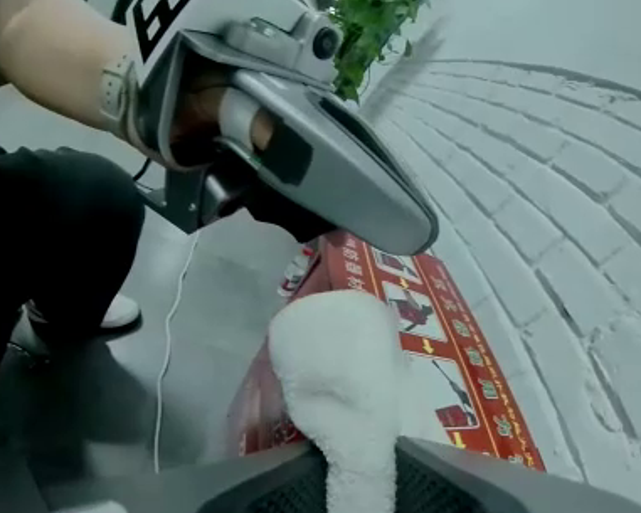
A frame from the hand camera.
range to the cloth seen at (x=342, y=380) = 9 centimeters
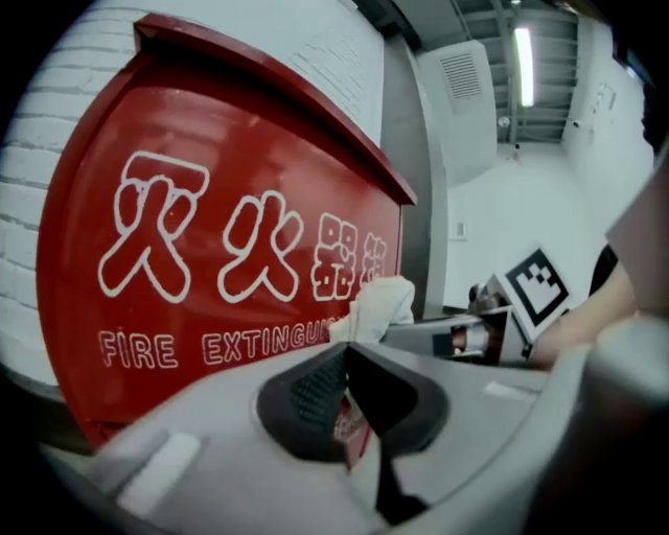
range to point (x=343, y=296) = 14 centimeters
